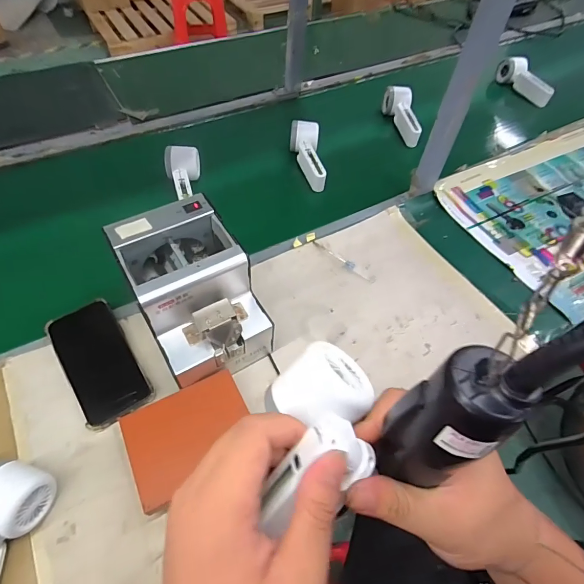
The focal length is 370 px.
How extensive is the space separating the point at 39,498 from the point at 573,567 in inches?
17.51

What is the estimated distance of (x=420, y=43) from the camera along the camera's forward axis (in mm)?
1409

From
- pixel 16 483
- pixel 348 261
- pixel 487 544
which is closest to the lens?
pixel 487 544

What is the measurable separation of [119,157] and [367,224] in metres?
0.54

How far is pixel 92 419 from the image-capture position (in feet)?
1.43

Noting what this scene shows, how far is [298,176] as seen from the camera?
0.80m

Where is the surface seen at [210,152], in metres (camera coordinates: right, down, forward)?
(-0.163, -0.280, 0.746)

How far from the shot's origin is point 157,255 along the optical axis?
467 mm

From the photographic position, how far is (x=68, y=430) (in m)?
0.43

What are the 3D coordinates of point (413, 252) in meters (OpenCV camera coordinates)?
(0.207, -0.066, 0.633)

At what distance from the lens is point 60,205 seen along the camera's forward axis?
80.7cm

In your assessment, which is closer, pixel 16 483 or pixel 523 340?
pixel 16 483

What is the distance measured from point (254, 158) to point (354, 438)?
2.187ft

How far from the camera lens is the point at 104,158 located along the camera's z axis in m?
0.79

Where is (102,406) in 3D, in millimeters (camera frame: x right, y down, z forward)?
(-228, 138, 447)

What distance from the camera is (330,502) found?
185 millimetres

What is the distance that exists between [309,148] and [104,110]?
19.27 inches

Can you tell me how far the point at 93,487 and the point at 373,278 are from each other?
0.46 meters

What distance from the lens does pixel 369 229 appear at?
0.65 metres

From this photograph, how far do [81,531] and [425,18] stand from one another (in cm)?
174.0

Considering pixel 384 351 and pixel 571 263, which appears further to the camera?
pixel 571 263

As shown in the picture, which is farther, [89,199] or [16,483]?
[89,199]

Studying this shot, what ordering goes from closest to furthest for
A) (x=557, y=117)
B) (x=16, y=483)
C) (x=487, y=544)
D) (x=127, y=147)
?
(x=487, y=544), (x=16, y=483), (x=127, y=147), (x=557, y=117)
